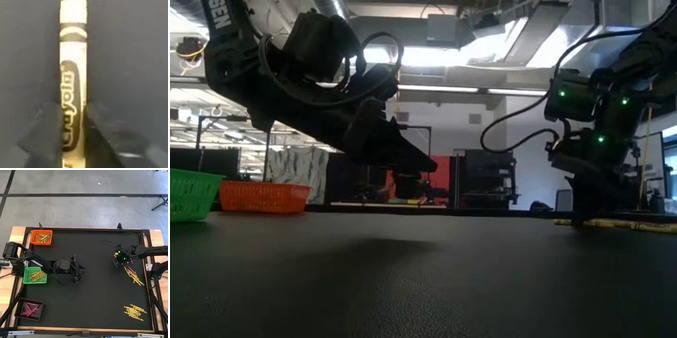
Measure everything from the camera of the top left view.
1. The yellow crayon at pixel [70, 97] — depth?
Roughly 0.099 meters.
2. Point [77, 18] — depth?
Roughly 0.098 meters.
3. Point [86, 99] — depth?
Roughly 0.103 meters.
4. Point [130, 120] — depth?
Roughly 0.107 meters.
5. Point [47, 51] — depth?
Roughly 0.105 meters.
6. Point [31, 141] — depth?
Roughly 0.077 meters.
